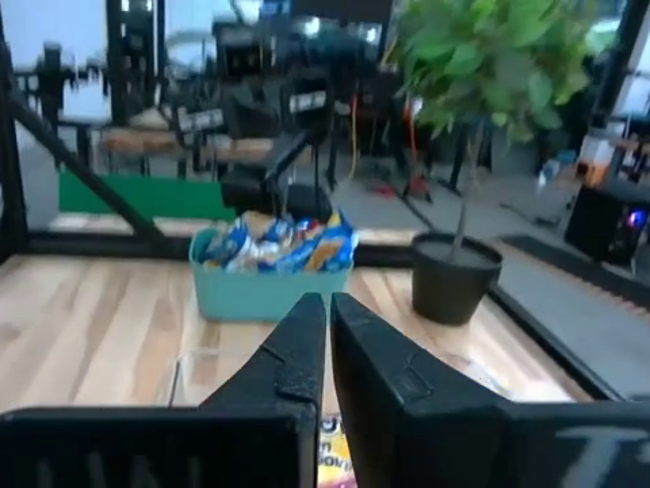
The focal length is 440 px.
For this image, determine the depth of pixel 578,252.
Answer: About 3.247 m from the camera.
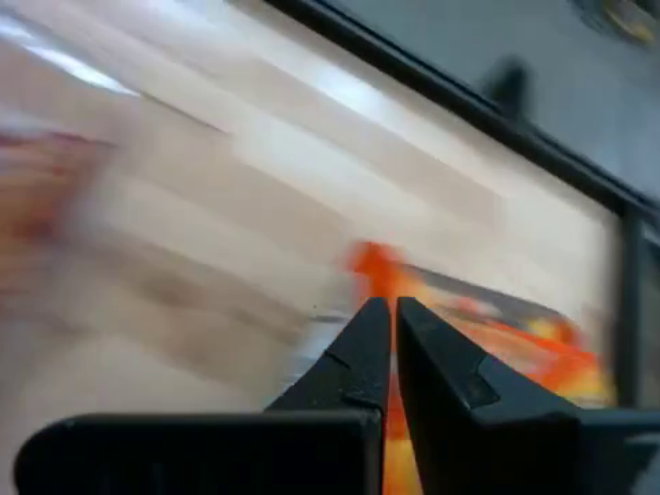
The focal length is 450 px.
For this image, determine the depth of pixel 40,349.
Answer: About 0.230 m from the camera.
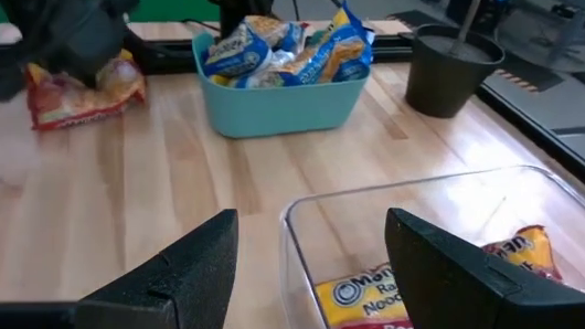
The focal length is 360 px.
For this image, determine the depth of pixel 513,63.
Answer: About 2.708 m from the camera.
